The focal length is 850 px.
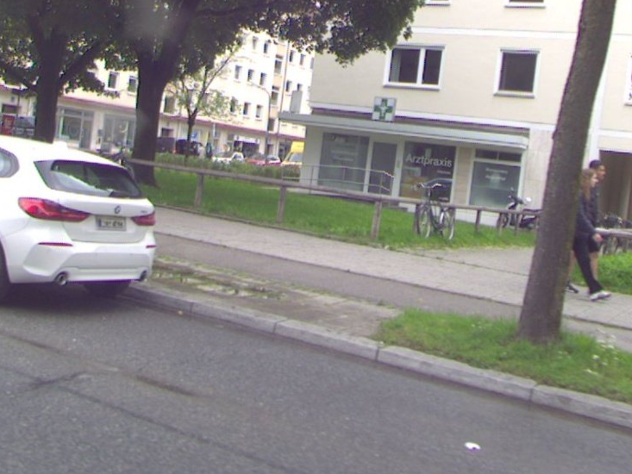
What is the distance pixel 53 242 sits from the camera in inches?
282

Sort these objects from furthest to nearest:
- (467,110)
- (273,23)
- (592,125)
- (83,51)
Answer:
(467,110) > (83,51) > (273,23) > (592,125)

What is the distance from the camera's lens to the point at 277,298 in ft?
30.1

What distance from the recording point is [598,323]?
987cm

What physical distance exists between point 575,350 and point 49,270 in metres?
4.61

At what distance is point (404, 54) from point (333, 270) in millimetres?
24425

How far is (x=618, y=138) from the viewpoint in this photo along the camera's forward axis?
27.0 metres

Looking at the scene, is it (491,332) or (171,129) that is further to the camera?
(171,129)

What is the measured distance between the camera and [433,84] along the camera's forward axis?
29990 mm

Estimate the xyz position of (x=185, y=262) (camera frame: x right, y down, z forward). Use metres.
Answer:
(-1.68, 0.31, 10.95)

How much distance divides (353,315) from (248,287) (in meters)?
1.55

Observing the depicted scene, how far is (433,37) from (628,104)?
7007 mm

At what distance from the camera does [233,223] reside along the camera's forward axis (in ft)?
50.8

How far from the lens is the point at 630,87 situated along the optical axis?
2689 centimetres

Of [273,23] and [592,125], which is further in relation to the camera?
[273,23]

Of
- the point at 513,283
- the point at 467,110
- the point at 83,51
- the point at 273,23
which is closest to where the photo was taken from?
the point at 513,283

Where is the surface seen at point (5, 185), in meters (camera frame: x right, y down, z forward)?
(-2.74, -0.44, 7.39)

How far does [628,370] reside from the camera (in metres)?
7.38

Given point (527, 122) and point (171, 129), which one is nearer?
point (527, 122)

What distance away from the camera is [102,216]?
7654mm

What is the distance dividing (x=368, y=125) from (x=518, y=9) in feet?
20.9

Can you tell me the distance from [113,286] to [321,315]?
2114mm

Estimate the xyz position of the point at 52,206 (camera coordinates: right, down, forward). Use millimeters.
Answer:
(-2256, -253, 7210)
